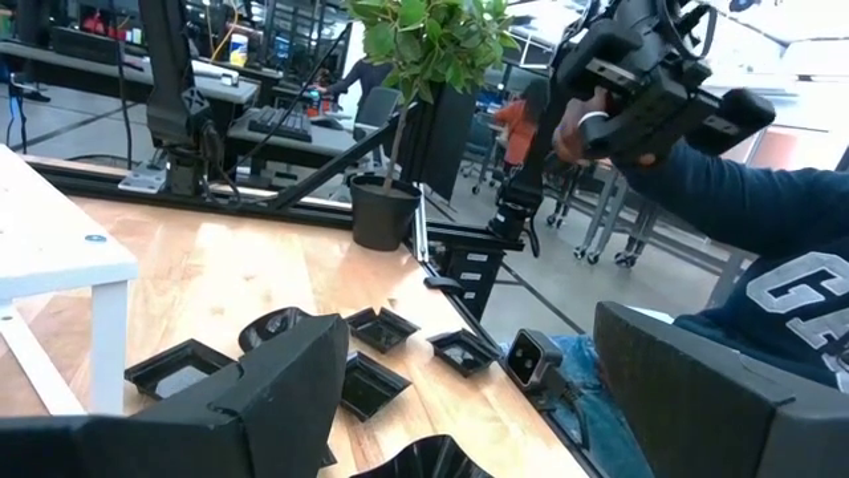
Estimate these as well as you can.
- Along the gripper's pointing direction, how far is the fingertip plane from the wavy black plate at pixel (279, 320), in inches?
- approx. 9.7 in
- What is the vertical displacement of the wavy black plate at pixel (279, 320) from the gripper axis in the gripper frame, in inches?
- 5.7 in down
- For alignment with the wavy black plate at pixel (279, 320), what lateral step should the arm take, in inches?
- 5.8 in to the left
